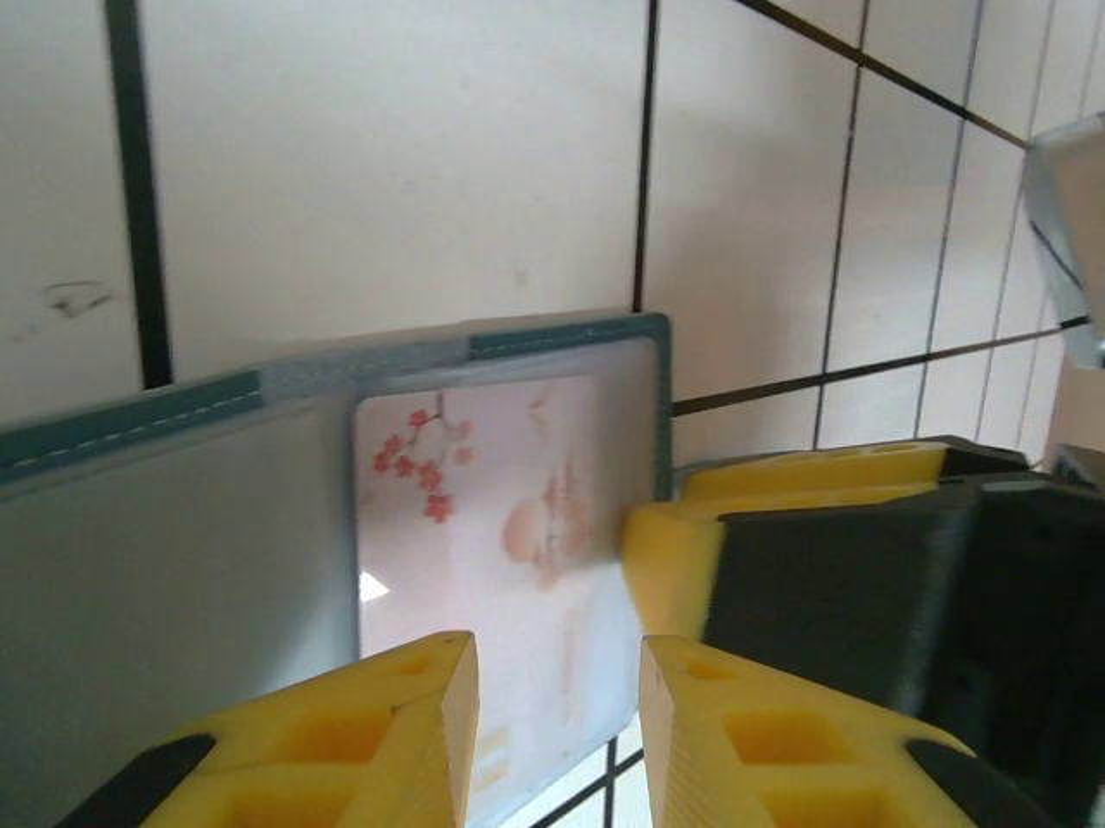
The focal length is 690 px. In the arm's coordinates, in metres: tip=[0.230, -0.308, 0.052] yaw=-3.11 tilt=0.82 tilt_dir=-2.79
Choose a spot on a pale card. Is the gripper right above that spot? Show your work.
Pale card: at (492, 535)
Where the gripper would land: (403, 577)
Error right in the image ≈ 0.020 m
Error up in the image ≈ 0.002 m
Image right, in the arm's axes = (cos(yaw), sin(yaw)) = (cos(-3.11), sin(-3.11)) = (-1.000, -0.032)
Image up, in the arm's axes = (-sin(yaw), cos(yaw)) = (0.032, -1.000)
Move = error right × image right + error up × image up = 0.020 × (-1.000, -0.032) + 0.002 × (0.032, -1.000) = (-0.020, -0.003) m
New position = tip + move = (0.230, -0.308) + (-0.020, -0.003) = (0.210, -0.311) m
Length of the move = √((-0.020)² + (-0.003)²) = 0.02022 m
Lined up (within 0.02 m)? 0.02022 ≥ 0.02, so no
